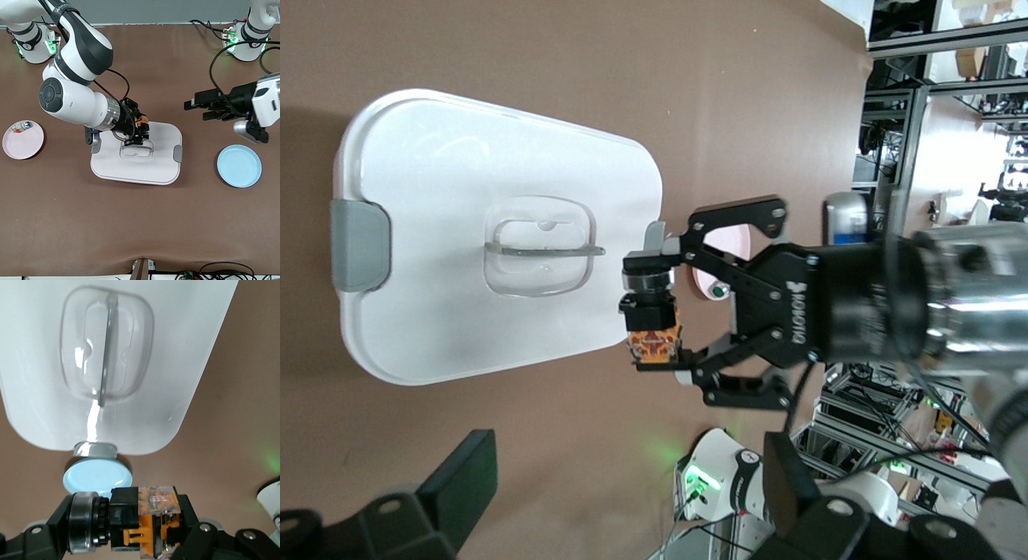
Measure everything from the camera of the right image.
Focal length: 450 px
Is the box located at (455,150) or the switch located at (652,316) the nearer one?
switch
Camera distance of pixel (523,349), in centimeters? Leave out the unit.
44.8
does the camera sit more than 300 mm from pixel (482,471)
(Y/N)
N
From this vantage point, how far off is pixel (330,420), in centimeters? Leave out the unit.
46.9
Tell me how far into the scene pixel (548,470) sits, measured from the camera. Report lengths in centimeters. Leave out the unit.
70.8
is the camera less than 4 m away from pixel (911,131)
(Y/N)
Y
